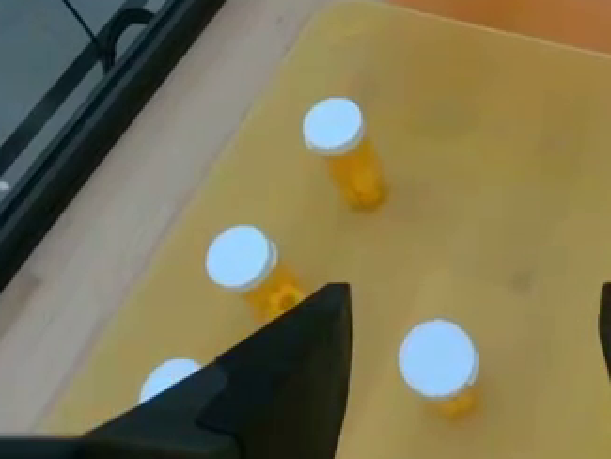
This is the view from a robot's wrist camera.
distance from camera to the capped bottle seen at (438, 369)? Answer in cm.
roughly 20.1 cm

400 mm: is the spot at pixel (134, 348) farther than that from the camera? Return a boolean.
false

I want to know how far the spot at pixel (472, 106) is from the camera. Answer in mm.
roughly 309 mm

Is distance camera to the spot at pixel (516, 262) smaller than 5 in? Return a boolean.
false

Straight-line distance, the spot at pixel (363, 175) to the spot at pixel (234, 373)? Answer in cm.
roughly 21.9 cm

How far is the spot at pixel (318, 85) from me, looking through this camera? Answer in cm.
roughly 34.7 cm

